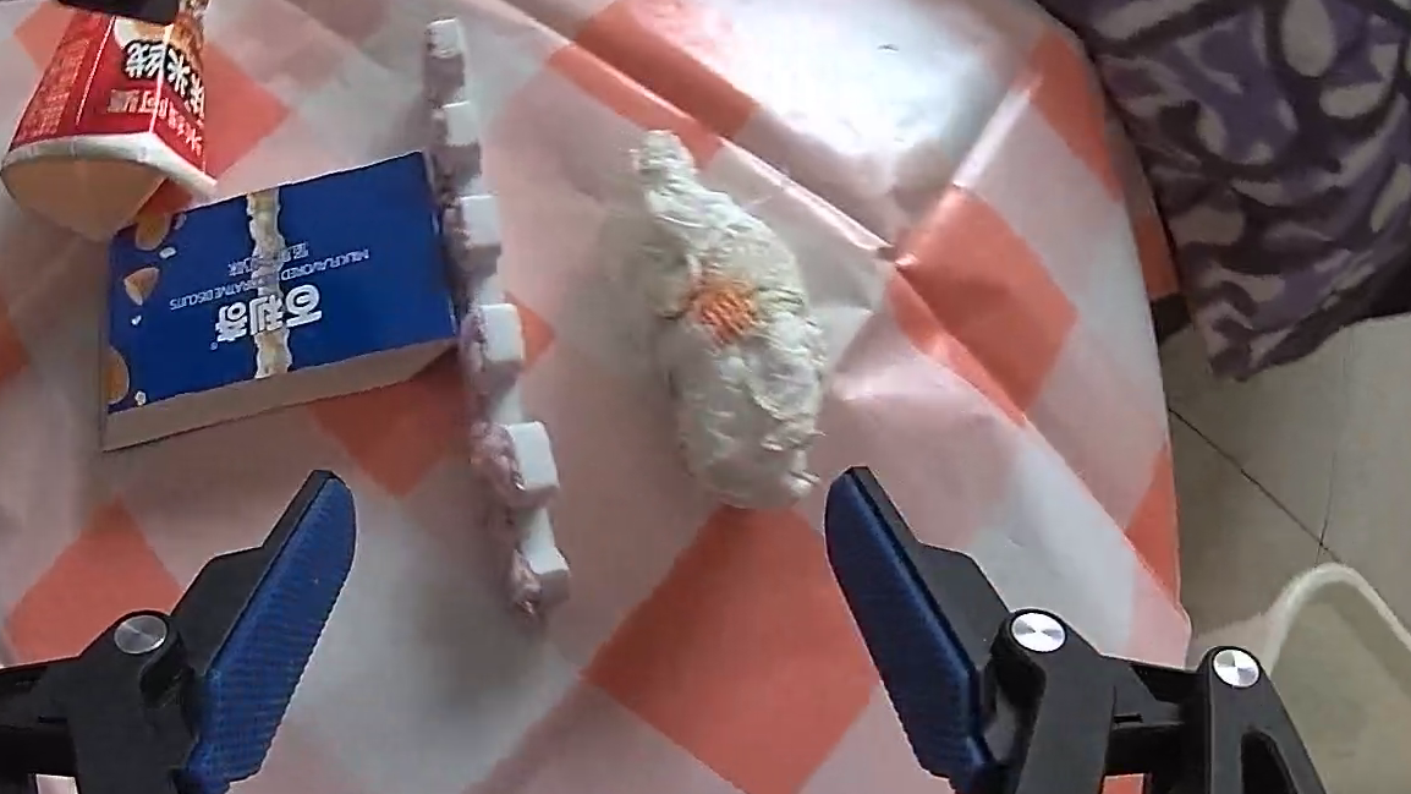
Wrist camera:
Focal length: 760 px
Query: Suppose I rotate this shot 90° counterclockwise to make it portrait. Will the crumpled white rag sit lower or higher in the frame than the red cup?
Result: higher
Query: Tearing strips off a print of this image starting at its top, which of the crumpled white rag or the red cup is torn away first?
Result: the red cup
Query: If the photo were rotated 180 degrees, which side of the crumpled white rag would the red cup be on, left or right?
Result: right
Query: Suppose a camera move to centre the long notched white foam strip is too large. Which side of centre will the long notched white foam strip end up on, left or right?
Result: right
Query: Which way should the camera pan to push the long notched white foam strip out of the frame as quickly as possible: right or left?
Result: right
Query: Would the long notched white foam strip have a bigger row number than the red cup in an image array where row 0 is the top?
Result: yes
